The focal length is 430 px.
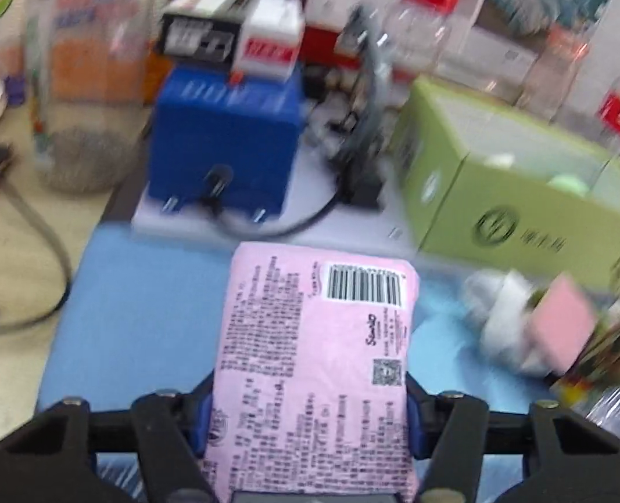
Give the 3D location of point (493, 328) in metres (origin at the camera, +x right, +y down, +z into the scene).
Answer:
(0.121, 0.050, 0.265)

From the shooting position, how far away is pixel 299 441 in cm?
9.9

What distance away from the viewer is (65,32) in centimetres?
22.2

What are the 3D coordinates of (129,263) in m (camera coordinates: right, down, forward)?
(-0.115, 0.007, 0.261)

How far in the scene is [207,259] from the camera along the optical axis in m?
0.28

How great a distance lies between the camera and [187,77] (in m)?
0.27

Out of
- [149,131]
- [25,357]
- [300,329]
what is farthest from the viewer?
[149,131]

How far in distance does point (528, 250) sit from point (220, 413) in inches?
11.53

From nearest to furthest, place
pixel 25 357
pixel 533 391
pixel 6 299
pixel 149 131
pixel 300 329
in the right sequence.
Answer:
pixel 300 329, pixel 25 357, pixel 6 299, pixel 533 391, pixel 149 131

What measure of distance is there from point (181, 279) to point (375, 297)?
0.17 metres

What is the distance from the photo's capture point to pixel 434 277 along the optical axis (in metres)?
0.33

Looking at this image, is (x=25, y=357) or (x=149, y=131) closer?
(x=25, y=357)

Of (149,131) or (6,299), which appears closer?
(6,299)

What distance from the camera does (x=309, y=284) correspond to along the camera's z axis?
0.12 meters

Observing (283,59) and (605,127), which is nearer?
(283,59)

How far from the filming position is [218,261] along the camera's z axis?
28.2 cm

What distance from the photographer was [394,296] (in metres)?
0.12

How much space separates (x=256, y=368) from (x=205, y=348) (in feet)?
0.44

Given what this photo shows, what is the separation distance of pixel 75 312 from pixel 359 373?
0.19 m

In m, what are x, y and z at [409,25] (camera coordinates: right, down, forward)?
(0.092, -0.212, 0.357)

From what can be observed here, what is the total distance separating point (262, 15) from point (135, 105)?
11.5cm

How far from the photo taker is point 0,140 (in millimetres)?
331

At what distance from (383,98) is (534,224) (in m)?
0.15
